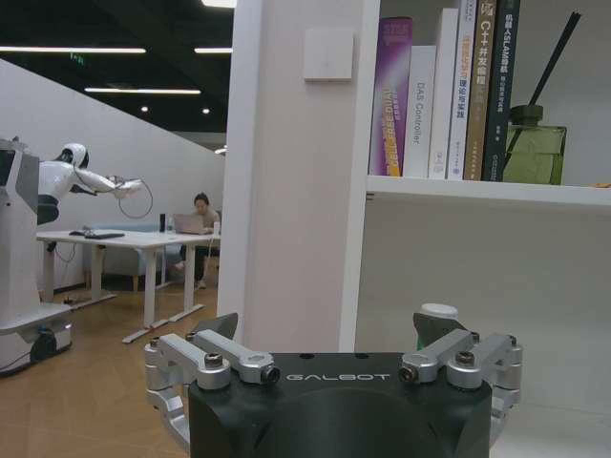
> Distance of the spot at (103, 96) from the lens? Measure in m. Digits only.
6.03
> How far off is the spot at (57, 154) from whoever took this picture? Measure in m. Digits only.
3.59
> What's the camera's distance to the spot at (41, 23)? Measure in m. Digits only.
5.45
